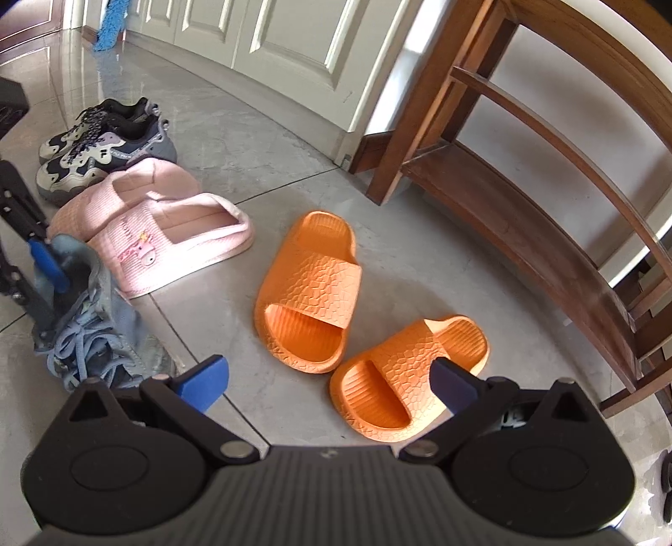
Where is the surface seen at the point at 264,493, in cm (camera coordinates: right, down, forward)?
(-1.1, 3.4, 4.1)

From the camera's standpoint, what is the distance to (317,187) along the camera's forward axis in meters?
0.527

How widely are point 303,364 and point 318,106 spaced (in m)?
0.479

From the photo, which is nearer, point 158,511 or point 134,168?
point 158,511

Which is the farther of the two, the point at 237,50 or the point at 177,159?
the point at 237,50

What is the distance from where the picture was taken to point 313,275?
31.9cm

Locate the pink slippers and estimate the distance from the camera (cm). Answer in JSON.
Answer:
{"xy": [168, 235], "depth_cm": 31.4}

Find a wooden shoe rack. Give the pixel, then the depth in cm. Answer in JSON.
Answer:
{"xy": [525, 219], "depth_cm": 52.6}

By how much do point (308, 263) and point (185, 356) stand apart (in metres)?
0.159

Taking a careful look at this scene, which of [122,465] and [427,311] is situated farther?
[427,311]

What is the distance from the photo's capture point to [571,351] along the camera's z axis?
490 millimetres

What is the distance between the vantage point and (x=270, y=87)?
0.579 metres

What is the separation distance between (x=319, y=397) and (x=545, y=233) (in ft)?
1.809

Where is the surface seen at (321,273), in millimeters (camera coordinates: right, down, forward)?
(-11, -10, 320)

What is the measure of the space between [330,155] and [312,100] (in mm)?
121

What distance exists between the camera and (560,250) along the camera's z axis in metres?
0.512

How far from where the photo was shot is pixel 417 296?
1.440 ft

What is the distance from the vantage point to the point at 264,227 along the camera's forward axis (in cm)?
42.8

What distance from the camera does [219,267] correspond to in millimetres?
362
